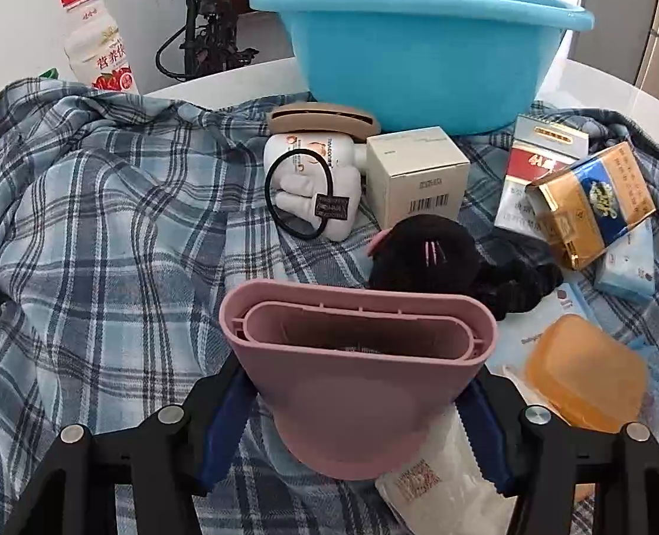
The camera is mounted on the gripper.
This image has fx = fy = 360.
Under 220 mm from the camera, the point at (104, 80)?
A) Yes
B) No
B
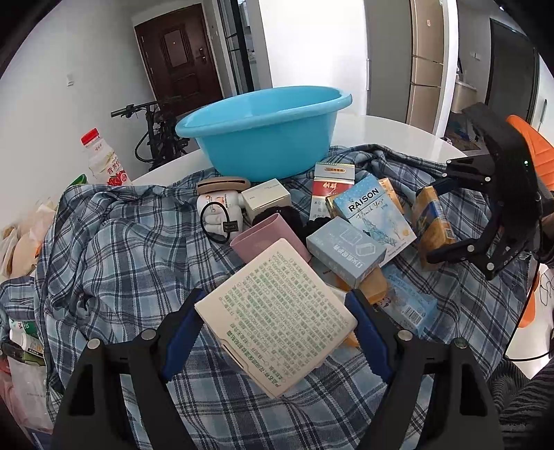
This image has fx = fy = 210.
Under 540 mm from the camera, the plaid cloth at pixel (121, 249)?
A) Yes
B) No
A
